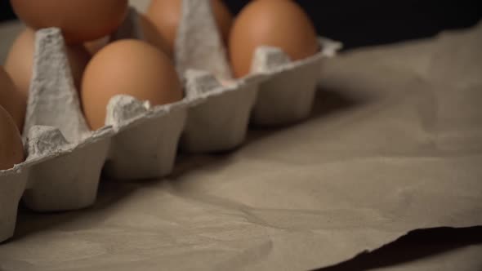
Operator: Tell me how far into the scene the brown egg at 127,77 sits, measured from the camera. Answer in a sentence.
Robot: The brown egg at 127,77 has a depth from the camera of 19.0 in.
